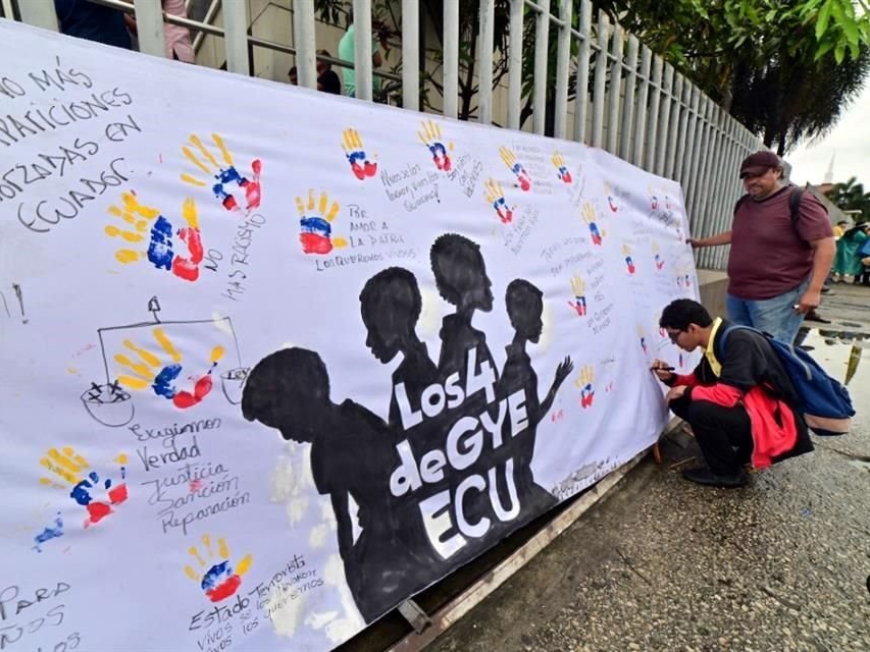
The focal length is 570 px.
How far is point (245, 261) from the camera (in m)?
1.30
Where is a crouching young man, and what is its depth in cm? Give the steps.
Position in the image: (731, 396)
Opposite edges: (680, 299), (766, 466)
Span in the image = √((766 - 680)² + (466 - 299)²) = 188 px
Physical span ≈ 70.6 cm
Depth = focal length × physical span / span in the image = 570 × 70.6 / 188 = 214.1 cm
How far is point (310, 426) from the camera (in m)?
1.35
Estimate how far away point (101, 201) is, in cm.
115.8
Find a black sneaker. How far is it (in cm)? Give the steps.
Position in the image: (715, 478)
Opposite edges: (682, 475), (747, 481)
Span in the image = √((747 - 682)² + (481 - 475)²) = 65 px
Physical span ≈ 25.3 cm
Depth = focal length × physical span / span in the image = 570 × 25.3 / 65 = 221.9 cm
